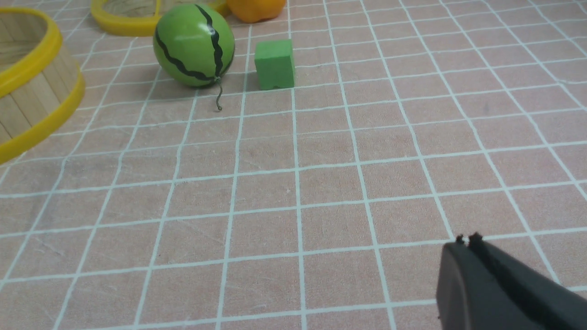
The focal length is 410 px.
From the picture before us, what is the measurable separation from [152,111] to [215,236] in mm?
185

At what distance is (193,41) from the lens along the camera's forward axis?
394mm

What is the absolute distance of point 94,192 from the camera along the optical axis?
336 millimetres

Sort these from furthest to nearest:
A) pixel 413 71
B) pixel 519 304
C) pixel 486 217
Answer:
pixel 413 71 → pixel 486 217 → pixel 519 304

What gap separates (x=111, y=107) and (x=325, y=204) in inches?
10.30

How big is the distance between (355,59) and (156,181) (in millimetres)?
246

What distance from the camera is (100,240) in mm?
298

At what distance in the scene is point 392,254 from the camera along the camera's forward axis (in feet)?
0.865

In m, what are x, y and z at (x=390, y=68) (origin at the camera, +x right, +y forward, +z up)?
(0.097, 0.428, 0.105)

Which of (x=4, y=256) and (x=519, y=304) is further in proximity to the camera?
(x=4, y=256)

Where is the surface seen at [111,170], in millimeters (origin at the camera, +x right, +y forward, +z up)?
(-156, 354, 0)

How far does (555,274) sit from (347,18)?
1.282ft

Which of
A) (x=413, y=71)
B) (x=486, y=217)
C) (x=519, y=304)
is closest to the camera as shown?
(x=519, y=304)

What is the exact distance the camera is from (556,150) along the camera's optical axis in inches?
12.43

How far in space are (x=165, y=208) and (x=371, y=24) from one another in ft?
1.108

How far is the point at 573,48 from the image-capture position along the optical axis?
0.418 meters

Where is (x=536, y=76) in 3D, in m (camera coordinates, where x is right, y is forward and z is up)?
(0.224, 0.388, 0.088)

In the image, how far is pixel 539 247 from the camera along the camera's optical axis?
25.6cm

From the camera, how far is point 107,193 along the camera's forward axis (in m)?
0.334

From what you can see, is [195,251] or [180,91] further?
[180,91]

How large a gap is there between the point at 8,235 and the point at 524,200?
1.219 ft

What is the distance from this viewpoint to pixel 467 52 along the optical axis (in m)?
0.433
